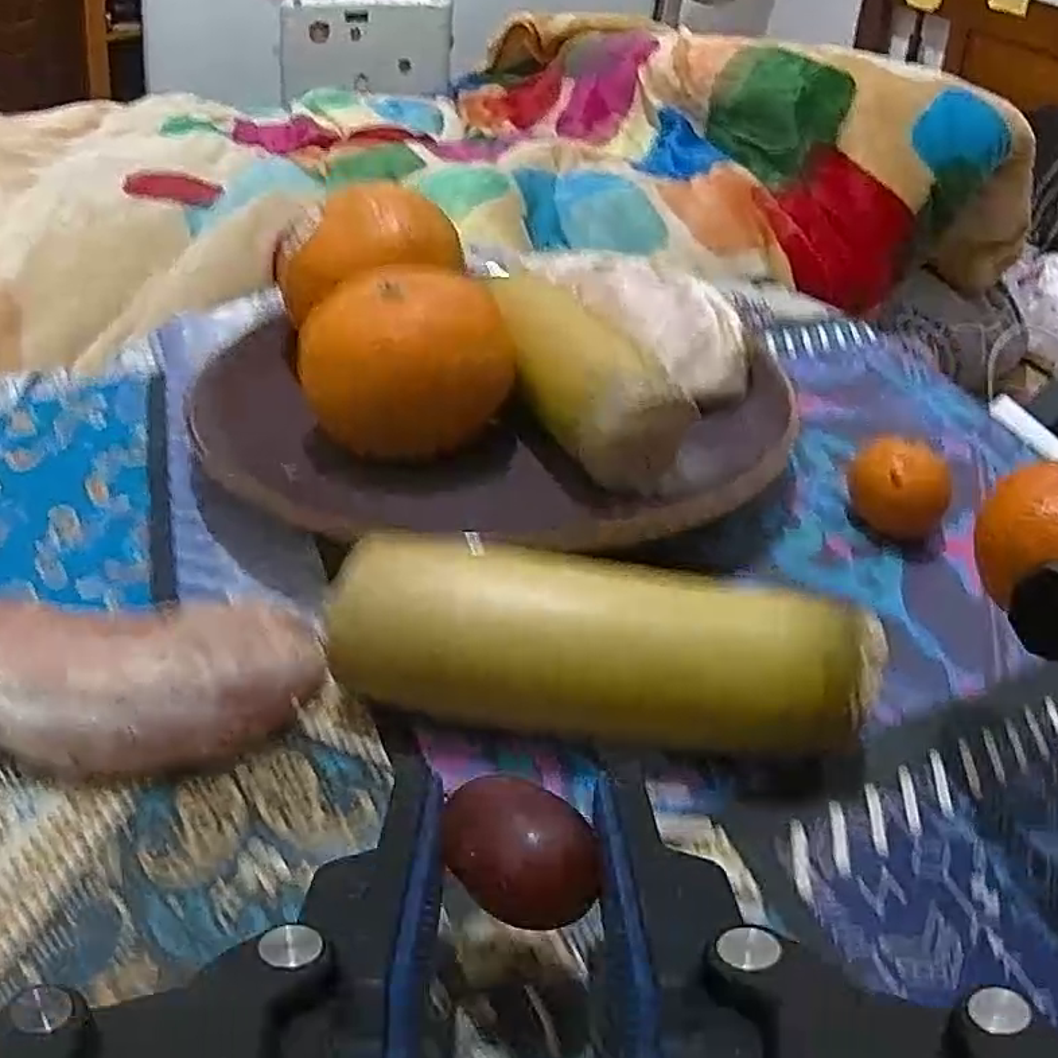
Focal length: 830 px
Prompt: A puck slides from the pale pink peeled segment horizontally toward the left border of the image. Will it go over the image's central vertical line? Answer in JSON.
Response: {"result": "no"}

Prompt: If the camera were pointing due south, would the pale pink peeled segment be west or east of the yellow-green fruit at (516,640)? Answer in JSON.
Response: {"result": "east"}

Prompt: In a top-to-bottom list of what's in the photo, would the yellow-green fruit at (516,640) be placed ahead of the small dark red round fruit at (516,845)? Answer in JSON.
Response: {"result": "yes"}

